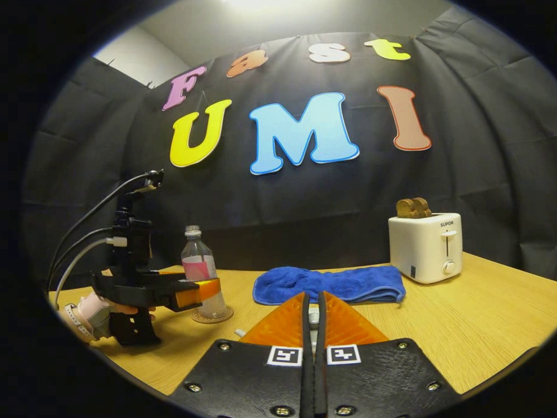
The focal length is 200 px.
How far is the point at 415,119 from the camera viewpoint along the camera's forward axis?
0.523 meters

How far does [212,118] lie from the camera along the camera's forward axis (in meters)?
0.709

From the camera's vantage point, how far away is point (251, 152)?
0.662 m

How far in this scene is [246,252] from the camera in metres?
0.658

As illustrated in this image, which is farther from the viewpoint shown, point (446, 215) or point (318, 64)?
point (318, 64)

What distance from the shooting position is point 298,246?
1.985ft

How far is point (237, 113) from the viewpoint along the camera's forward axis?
2.292ft

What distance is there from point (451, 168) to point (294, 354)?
2.533 ft

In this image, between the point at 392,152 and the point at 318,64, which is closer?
the point at 392,152

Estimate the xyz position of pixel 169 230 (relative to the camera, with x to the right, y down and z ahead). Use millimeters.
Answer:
(-470, 101, 729)

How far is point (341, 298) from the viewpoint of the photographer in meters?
0.312

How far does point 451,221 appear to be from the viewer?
0.869 feet

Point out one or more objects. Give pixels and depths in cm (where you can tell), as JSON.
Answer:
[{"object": "soft fluffy blue towel", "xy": [329, 284], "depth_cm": 37.7}, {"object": "coaster", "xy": [225, 317], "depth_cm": 29.8}, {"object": "bottle", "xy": [199, 272], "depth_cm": 28.3}, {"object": "shiny white toaster", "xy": [424, 247], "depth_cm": 28.9}, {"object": "teapot lid", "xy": [315, 317]}, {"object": "table", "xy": [499, 315]}]

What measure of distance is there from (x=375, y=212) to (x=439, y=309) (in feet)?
1.314

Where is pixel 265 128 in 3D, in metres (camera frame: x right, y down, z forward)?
(-0.059, -0.331, 0.652)

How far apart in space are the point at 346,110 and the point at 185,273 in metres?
0.729

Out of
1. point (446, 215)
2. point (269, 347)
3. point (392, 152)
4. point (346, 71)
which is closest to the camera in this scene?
point (269, 347)

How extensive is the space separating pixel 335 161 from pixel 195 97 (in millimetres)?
819
